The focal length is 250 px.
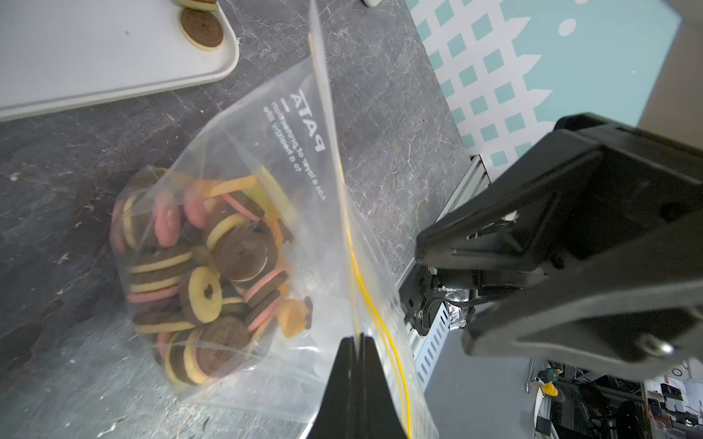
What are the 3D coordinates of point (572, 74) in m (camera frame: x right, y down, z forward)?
(0.366, -0.219, 0.413)

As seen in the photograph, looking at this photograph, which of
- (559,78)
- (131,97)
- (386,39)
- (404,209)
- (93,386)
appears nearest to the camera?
(93,386)

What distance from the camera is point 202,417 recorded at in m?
0.173

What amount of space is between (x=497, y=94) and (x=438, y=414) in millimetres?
528

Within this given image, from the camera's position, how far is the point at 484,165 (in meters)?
0.570

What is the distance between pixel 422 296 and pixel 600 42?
45.7 centimetres

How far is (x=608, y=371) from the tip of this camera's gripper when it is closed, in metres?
0.097

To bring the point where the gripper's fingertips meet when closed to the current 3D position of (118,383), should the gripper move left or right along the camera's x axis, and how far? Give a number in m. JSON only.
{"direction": "left", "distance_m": 0.144}

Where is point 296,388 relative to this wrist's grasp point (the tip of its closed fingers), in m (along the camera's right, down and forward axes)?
(-0.051, 0.093, 0.118)

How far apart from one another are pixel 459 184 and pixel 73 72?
51.0 cm

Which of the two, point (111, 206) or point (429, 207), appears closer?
point (111, 206)

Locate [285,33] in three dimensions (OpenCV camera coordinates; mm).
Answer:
(-76, -185, 270)

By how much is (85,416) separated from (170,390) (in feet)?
0.127

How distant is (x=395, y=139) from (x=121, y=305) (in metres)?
0.342

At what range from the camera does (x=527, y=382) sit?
53.7 cm

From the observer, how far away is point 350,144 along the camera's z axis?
0.310 metres

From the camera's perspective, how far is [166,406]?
0.531ft

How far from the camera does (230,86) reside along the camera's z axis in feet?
0.725

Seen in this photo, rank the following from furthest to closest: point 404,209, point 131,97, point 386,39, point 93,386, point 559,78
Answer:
point 559,78 → point 386,39 → point 404,209 → point 131,97 → point 93,386

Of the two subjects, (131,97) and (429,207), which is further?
(429,207)

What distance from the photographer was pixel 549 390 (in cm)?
57.6

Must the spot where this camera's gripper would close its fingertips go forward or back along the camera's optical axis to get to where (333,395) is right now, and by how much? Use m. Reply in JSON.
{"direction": "back", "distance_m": 0.029}

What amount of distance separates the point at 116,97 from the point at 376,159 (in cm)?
25.6

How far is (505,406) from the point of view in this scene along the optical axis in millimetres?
458

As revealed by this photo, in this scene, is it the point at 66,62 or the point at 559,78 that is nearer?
the point at 66,62

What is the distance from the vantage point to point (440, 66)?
20.47 inches

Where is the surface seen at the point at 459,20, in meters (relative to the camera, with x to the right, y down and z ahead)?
(0.197, -0.340, 0.463)
